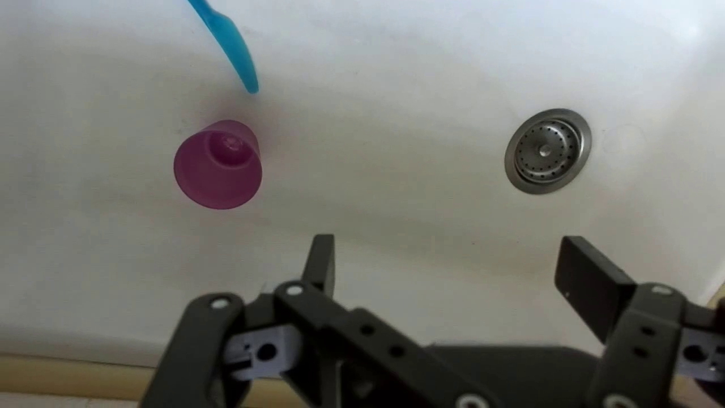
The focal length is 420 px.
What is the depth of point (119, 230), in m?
0.472
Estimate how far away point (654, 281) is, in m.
0.511
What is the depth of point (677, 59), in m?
0.466
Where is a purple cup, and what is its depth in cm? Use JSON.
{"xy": [217, 165], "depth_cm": 45.5}
